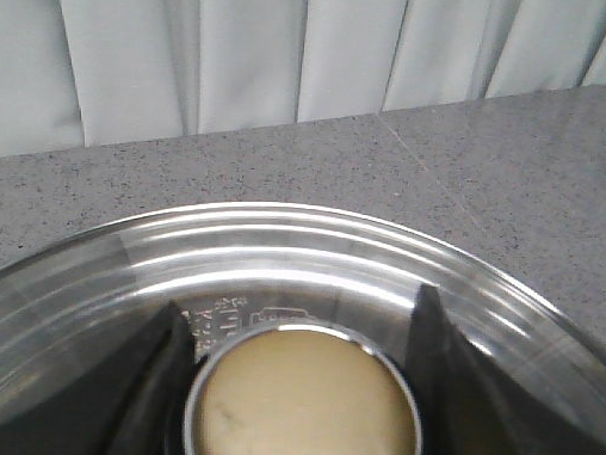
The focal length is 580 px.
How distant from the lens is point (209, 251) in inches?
8.04

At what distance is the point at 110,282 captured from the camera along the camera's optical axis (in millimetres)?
191

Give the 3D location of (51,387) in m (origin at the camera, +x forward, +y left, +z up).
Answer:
(0.171, 0.072, -0.046)

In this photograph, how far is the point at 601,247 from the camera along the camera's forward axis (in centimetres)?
45.1

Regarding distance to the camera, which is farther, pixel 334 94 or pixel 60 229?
pixel 334 94

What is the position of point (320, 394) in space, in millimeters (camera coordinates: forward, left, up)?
(98, -3, -28)

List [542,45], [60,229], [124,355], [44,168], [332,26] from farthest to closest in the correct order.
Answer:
[542,45] > [332,26] > [44,168] > [60,229] > [124,355]

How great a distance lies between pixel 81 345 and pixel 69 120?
1.092 feet

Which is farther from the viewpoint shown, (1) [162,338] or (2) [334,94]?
(2) [334,94]

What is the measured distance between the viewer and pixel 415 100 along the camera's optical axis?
0.596m

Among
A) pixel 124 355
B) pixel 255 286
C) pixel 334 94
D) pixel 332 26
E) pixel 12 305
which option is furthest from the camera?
pixel 334 94

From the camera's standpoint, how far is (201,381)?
0.100m

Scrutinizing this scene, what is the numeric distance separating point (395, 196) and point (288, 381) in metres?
0.389

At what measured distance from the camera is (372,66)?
54.3cm

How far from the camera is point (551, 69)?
0.633 metres

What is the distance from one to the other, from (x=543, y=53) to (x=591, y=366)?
526 mm

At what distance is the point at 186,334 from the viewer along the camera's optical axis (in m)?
0.113

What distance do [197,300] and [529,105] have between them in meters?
0.531

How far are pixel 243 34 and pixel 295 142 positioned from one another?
10.3cm

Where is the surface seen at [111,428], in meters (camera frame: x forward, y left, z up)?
(0.078, 0.025, -0.026)

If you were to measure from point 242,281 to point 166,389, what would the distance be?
104 millimetres

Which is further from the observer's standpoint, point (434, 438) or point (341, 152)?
point (341, 152)

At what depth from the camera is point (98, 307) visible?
0.187 m
